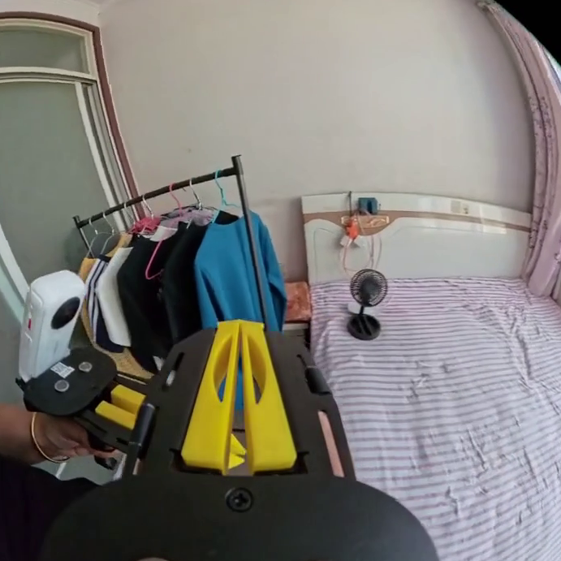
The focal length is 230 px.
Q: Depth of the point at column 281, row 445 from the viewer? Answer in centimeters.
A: 5.5 centimeters
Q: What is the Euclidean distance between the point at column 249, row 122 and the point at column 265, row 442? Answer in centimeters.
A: 168.3 centimeters
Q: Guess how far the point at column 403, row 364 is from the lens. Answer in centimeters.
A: 93.0 centimeters
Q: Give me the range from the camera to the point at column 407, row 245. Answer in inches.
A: 58.0 inches
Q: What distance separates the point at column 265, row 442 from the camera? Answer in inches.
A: 2.2 inches
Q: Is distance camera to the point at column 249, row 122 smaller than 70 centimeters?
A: no
